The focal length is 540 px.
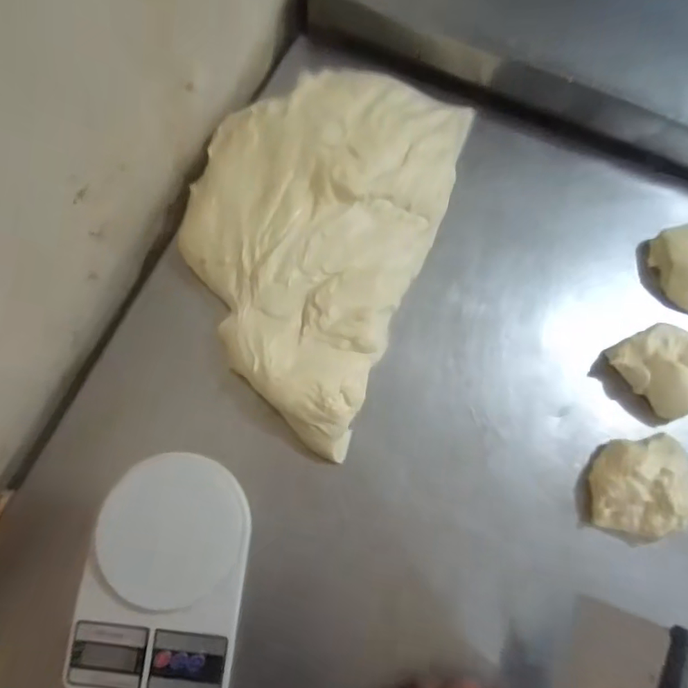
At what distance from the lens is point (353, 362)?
56.7cm

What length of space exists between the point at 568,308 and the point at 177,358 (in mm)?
479

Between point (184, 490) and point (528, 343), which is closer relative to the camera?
point (184, 490)

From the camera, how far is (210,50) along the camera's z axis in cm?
59.7

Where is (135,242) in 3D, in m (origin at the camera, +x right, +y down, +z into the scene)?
(-0.249, -0.121, 0.635)

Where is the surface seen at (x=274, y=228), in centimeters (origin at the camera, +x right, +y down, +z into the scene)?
(-7.9, -13.0, 60.2)

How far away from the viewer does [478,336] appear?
646 mm

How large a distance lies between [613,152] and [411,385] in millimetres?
462

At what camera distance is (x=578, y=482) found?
1.953ft

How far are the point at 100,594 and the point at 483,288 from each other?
1.733 feet

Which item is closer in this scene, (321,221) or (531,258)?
(321,221)

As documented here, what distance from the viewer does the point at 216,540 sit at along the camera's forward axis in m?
0.525

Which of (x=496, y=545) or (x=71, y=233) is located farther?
(x=496, y=545)

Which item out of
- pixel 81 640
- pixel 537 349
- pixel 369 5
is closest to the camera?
pixel 81 640

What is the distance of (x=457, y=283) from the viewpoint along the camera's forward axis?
664 mm

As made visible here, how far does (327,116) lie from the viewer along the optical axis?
63.3cm

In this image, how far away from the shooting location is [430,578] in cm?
55.7

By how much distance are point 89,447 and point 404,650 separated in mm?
397

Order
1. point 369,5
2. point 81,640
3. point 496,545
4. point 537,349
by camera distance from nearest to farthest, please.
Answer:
1. point 81,640
2. point 496,545
3. point 537,349
4. point 369,5

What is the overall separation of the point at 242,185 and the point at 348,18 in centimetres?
31.0

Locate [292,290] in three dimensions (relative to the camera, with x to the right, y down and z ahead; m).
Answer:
(-0.057, -0.059, 0.587)

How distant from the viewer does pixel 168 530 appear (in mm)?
518

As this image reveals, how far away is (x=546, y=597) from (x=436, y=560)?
0.385 feet
